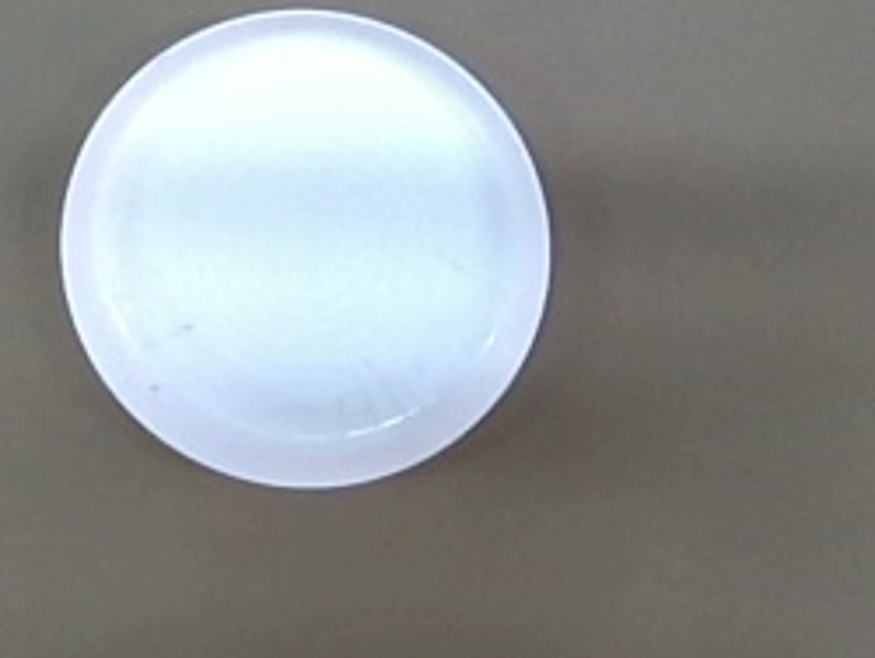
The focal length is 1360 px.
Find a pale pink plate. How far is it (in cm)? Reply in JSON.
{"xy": [306, 243], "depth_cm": 52.6}
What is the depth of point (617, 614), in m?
0.560
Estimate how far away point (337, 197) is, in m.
0.521
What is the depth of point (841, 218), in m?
0.526
